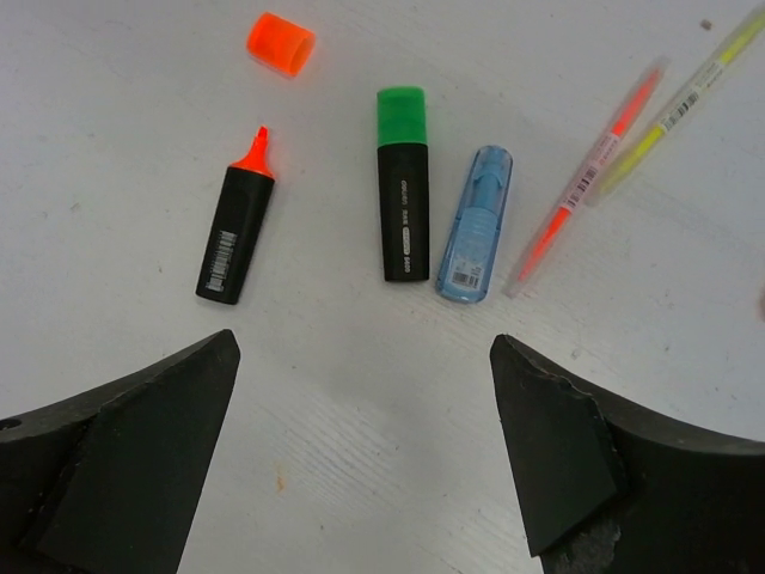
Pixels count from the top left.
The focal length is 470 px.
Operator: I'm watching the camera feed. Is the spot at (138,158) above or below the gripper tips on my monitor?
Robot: Above.
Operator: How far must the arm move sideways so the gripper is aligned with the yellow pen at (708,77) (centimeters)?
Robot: 18.2 cm to the right.
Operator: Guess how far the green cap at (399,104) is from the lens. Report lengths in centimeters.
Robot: 25.0 cm.
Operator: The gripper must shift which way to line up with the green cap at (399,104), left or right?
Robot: Right.
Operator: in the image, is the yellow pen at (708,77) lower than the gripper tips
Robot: No.
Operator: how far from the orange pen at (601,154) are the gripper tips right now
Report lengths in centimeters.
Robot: 18.1 cm.
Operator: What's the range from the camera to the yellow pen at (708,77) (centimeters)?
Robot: 25.2 cm.
